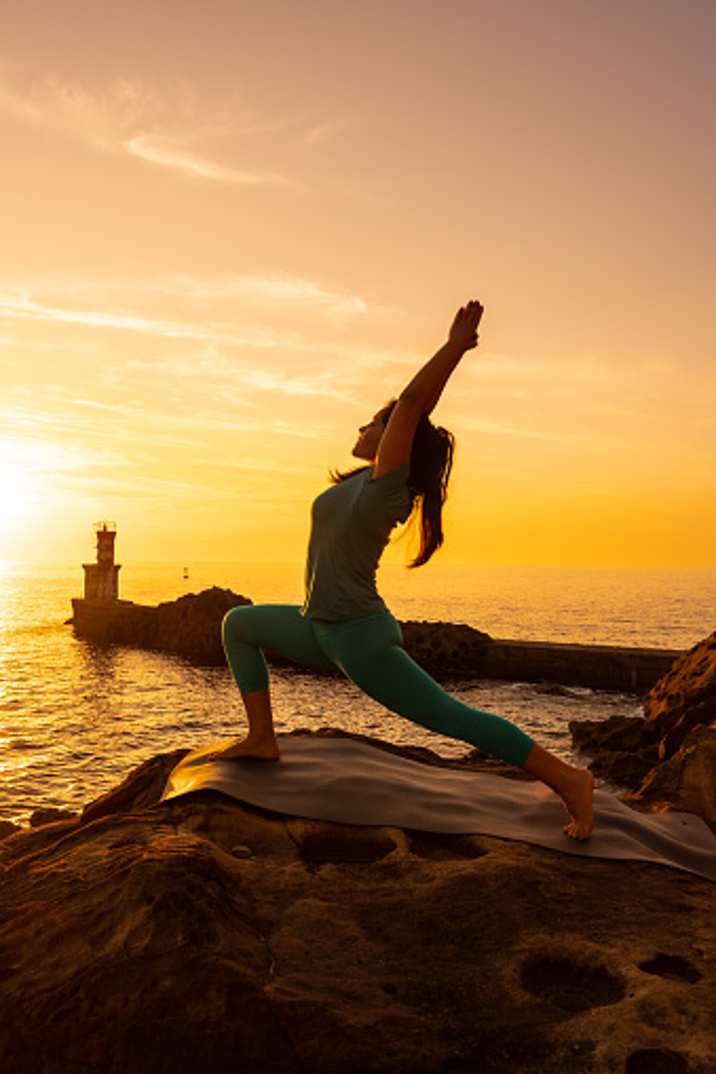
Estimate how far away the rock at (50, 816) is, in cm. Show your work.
Edge pixels: (29, 824), (75, 812)
True span ≈ 38.1 cm
Apparent span = sqrt((75 - 29)^2 + (824 - 812)^2) = 48 px
Focal length ≈ 800 px
Distance = focal length * true span / apparent span = 800 * 38.1 / 48 = 635.0 cm
